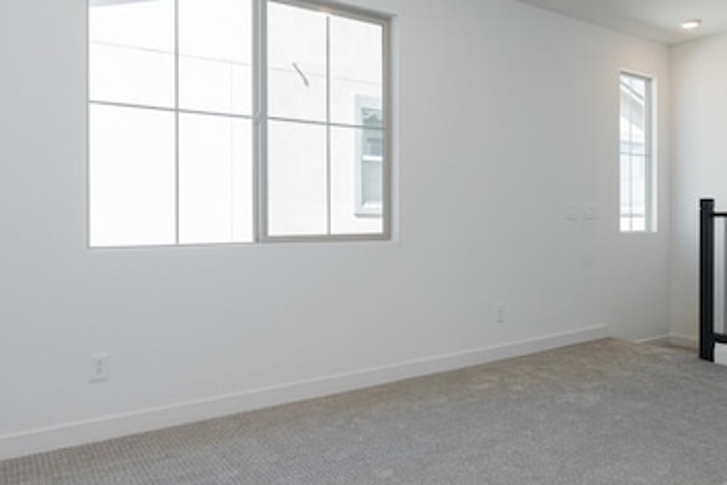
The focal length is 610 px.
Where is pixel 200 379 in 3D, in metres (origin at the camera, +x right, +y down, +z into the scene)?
(-0.84, 0.71, 3.26)

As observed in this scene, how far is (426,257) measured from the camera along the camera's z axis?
4089 millimetres

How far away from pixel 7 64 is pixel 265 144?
1268 mm

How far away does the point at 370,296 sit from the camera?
12.7 feet

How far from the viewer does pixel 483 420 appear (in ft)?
10.2

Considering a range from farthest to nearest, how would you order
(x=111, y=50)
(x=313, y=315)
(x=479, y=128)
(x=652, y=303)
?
(x=652, y=303) → (x=479, y=128) → (x=313, y=315) → (x=111, y=50)

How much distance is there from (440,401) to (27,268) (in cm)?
219

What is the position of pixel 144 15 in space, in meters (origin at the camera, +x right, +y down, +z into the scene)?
(-1.11, -1.17, 3.16)

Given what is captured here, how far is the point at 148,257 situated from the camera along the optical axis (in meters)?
3.11

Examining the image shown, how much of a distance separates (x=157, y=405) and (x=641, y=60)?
5000mm

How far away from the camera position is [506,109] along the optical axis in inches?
177

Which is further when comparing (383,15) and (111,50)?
(383,15)

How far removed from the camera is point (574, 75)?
496 cm

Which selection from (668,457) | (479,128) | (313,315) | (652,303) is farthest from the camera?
(652,303)

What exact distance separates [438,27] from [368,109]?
82 cm

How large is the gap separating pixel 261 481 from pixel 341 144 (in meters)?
2.08

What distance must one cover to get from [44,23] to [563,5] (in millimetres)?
3614

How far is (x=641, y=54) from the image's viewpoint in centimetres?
546

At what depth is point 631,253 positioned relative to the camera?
17.8 ft

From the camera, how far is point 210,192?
3.37 meters

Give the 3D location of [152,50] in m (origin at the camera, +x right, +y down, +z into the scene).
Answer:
(-1.07, -0.99, 3.18)

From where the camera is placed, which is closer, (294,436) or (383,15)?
(294,436)

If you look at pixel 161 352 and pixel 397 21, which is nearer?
pixel 161 352
